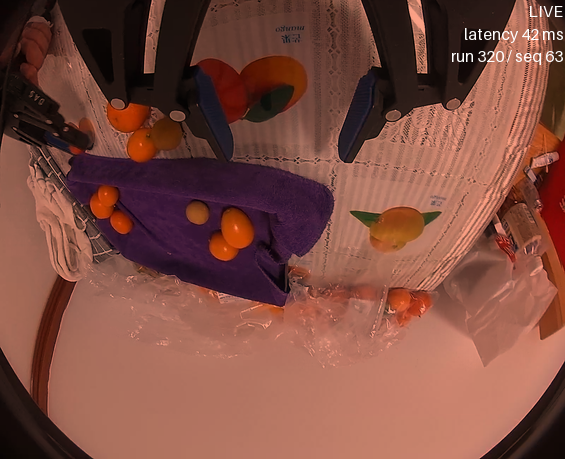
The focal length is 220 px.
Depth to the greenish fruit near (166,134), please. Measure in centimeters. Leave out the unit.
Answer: 14.3
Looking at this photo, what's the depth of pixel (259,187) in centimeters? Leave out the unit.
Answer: 15.8
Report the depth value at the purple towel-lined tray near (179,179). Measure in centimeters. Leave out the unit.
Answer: 16.4
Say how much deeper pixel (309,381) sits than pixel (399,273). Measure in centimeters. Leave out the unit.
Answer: 5.8
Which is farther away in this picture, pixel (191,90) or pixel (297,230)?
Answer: pixel (297,230)
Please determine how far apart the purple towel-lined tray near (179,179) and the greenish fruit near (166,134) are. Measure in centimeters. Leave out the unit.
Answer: 4.0
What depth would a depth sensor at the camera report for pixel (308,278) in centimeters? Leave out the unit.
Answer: 28.4
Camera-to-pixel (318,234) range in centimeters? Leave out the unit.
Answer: 16.3
